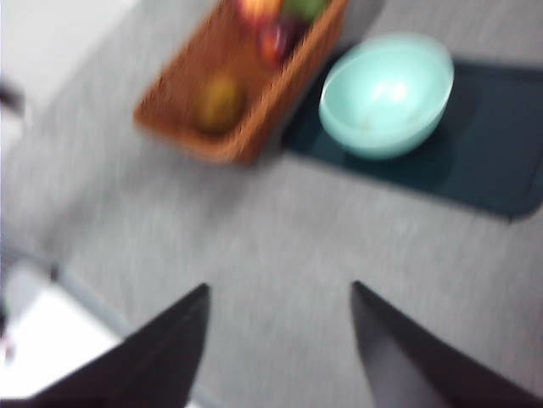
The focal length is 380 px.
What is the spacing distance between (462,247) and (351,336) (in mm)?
120

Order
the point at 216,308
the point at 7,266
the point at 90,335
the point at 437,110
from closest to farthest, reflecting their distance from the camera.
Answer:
the point at 437,110 < the point at 216,308 < the point at 90,335 < the point at 7,266

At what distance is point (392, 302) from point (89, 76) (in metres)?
0.666

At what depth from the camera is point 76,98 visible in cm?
68.8

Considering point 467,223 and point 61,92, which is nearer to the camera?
point 467,223

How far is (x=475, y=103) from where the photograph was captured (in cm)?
38.3

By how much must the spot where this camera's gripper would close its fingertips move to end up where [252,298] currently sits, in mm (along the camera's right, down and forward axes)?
(-26, 64, 250)

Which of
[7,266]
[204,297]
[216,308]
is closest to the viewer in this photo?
[204,297]

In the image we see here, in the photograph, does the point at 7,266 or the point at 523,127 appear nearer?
the point at 523,127

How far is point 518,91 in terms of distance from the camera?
1.221 feet

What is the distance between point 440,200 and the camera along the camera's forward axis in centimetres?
35.1

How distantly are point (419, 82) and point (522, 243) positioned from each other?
0.599ft

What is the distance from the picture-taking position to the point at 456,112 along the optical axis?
38.6cm

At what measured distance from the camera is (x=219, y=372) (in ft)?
1.149

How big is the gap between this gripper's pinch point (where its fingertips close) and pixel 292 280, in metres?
0.248

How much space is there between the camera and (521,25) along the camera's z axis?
409mm

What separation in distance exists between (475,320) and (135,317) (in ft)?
1.079

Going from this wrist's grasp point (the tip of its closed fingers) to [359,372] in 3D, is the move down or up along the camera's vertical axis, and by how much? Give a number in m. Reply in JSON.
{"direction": "down", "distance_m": 0.106}

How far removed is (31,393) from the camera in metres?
0.413

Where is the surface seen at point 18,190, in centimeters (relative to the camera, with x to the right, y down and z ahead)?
(-41.7, -1.9, 61.6)

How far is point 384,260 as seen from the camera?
34.3 centimetres

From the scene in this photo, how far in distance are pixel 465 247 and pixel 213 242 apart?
0.250m

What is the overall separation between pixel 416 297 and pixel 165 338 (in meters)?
0.276

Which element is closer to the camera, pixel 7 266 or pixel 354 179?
pixel 354 179

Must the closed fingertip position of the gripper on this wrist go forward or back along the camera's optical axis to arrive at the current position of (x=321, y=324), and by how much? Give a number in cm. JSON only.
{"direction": "forward", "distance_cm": 21.4}

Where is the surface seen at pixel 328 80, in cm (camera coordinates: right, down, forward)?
(5.2, -12.6, 39.4)

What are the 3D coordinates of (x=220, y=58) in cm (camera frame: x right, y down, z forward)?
(-8.3, -20.6, 54.7)
